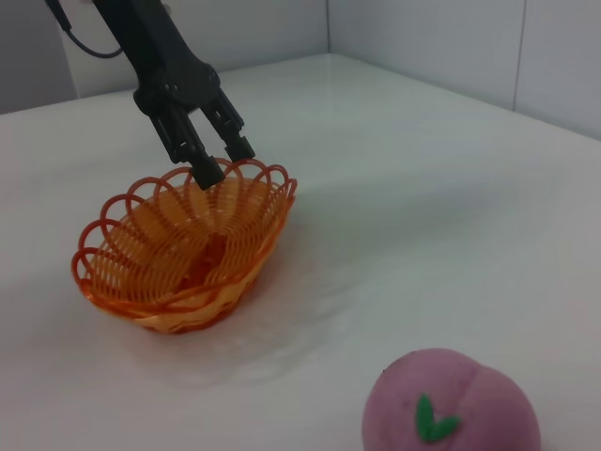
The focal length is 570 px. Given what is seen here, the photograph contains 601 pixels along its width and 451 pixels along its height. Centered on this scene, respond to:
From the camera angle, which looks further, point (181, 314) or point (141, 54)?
point (141, 54)

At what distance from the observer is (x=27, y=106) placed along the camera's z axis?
85.7 cm

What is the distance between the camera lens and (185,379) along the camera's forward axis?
0.30 meters

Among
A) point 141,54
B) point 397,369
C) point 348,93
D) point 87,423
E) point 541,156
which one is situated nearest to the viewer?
point 397,369

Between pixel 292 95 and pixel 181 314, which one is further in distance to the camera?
pixel 292 95

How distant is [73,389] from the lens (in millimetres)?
297

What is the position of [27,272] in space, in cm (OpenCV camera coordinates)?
(-19.4, 3.2, 40.0)

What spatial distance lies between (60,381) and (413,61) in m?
0.61

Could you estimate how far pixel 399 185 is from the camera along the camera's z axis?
47.8cm

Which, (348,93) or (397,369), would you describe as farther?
(348,93)

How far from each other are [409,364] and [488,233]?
0.20m

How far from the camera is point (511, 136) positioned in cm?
55.6

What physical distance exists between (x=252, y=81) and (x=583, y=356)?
0.62m

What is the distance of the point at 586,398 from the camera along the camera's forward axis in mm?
266

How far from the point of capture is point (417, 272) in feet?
1.20

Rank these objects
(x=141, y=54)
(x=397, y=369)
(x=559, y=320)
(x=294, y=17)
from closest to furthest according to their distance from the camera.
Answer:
(x=397, y=369) < (x=559, y=320) < (x=141, y=54) < (x=294, y=17)

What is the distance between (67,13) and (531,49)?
0.57 metres

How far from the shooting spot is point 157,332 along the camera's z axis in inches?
13.05

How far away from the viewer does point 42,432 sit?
0.27m

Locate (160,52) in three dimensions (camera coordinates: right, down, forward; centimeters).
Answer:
(-9.1, -10.9, 35.7)

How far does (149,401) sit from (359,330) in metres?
0.12

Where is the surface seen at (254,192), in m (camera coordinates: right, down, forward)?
(-0.037, -0.025, 0.407)

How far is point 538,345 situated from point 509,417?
0.10 meters
